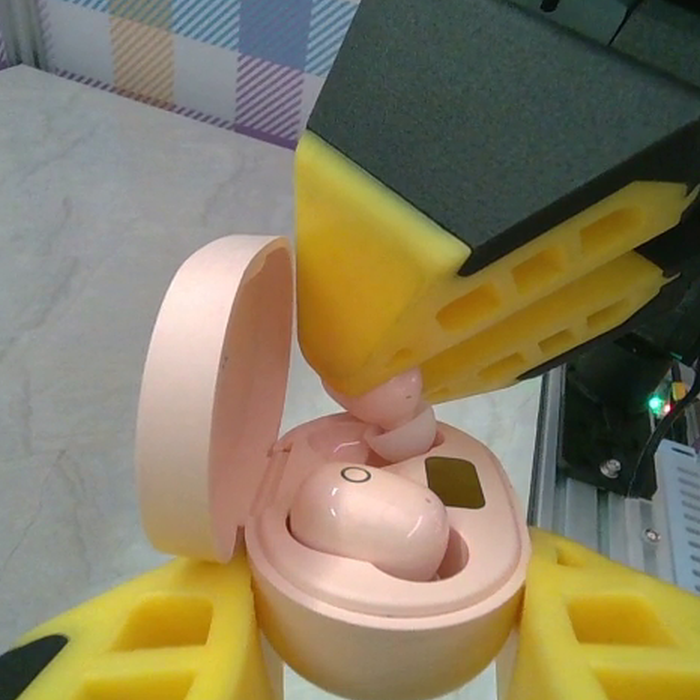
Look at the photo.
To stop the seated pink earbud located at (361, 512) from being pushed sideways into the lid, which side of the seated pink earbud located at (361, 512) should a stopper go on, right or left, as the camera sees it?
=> left
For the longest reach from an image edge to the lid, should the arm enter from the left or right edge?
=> right
